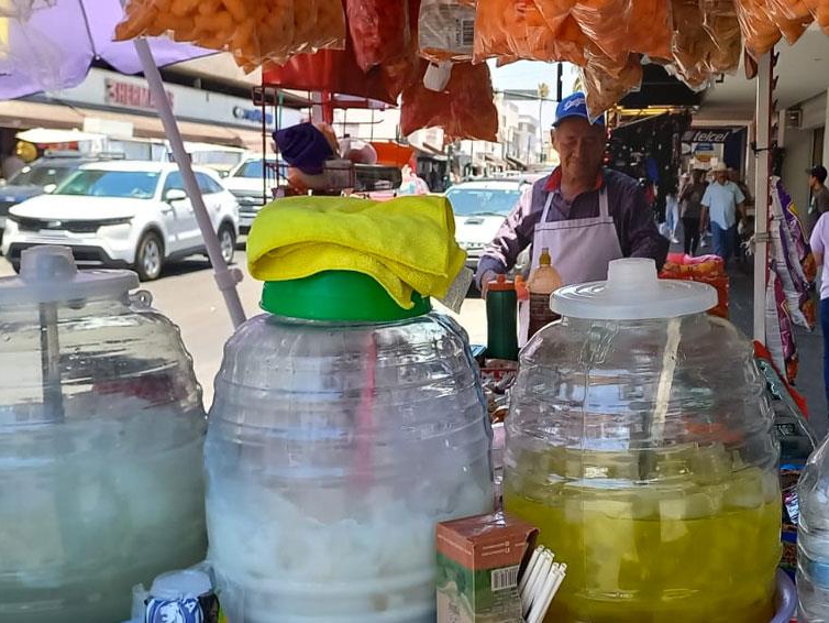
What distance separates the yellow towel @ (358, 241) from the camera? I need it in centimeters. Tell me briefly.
The camera is separated from the yellow towel @ (358, 241) by 116.3cm.
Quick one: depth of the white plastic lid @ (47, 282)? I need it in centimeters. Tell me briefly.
From the lens, the white plastic lid @ (47, 282) is about 124.5cm away.
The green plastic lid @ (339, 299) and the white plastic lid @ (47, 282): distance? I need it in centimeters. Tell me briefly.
The distance of the green plastic lid @ (339, 299) from the white plastic lid @ (47, 282) is about 32.3cm.
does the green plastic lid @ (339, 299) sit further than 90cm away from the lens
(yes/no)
yes
